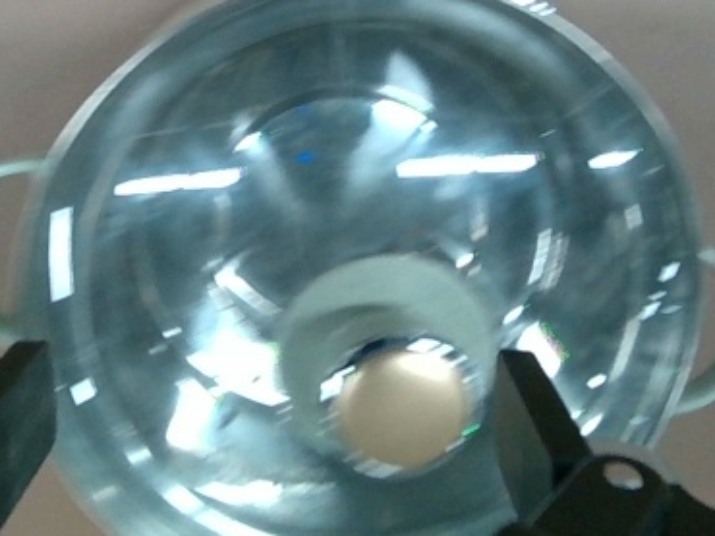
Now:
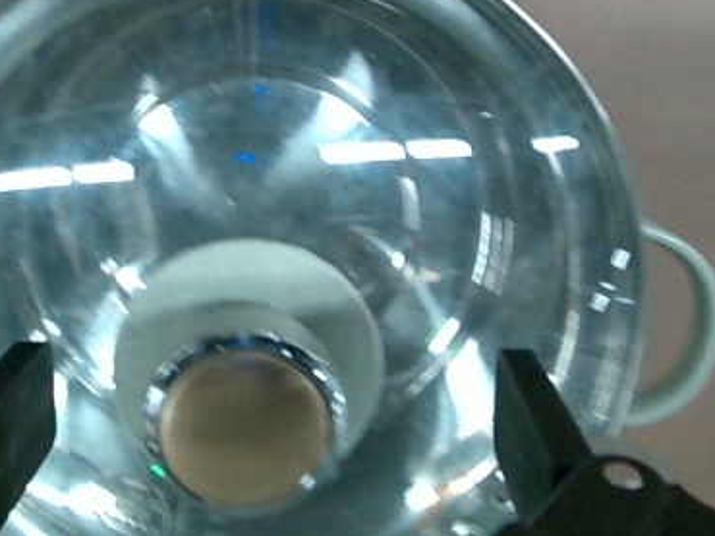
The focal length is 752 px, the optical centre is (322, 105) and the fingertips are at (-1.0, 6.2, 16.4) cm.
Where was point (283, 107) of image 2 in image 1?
[368, 125]
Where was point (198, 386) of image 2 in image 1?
[370, 373]
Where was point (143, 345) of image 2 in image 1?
[311, 338]
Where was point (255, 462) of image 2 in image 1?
[412, 433]
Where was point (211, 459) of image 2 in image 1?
[378, 431]
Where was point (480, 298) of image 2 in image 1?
[534, 300]
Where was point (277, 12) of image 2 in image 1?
[366, 45]
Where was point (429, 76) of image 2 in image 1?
[496, 99]
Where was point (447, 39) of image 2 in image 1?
[515, 69]
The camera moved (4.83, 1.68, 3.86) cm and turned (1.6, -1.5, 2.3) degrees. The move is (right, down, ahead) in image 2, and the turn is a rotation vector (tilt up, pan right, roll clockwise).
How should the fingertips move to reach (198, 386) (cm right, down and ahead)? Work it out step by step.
Same point in image 1: (370, 373)
Lens distortion: small
Without the rotation = (370, 373) rotated by (-1.6, 1.5, -2.3) degrees = (402, 395)
Shift in x = 402 - 198 = 204 px
Pixels from centre = 402 - 322 = 80 px
Depth = (focal length · move right - pixels from centre · move ahead) / shift = (752 · 4.83 - 80 · 3.86) / 204 = (3632.16 - 308.8) / 204 = 3323.36 / 204 = 16.3 cm
Right of the camera = (x - centre x) · depth / focal length = (198 - 322) · 16.3 / 752 = -2.7 cm
Down from the camera = (y - centre y) · depth / focal length = (386 - 105) · 16.3 / 752 = 6.1 cm
Offset = (right, down, depth) - fingertips = (-2.7, 6.1, 16.3) - (-1.0, 6.2, 16.4) = (-1.7, -0.1, -0.1) cm
Between the fingers? yes
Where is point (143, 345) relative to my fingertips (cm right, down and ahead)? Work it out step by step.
Same point in image 1: (311, 338)
Lens distortion: small
Without the rotation = (311, 338) rotated by (-1.6, 1.5, -2.3) degrees = (341, 361)
Shift in x = 341 - 143 = 198 px
Pixels from centre = 341 - 322 = 19 px
Depth = (focal length · move right - pixels from centre · move ahead) / shift = (752 · 4.83 - 19 · 3.86) / 198 = (3632.16 - 73.34) / 198 = 3558.82 / 198 = 18.0 cm
Right of the camera = (x - centre x) · depth / focal length = (143 - 322) · 18.0 / 752 = -4.3 cm
Down from the camera = (y - centre y) · depth / focal length = (345 - 105) · 18.0 / 752 = 5.7 cm
Offset = (right, down, depth) - fingertips = (-4.3, 5.7, 18.0) - (-1.0, 6.2, 16.4) = (-3.3, -0.5, 1.6) cm
Between the fingers? no
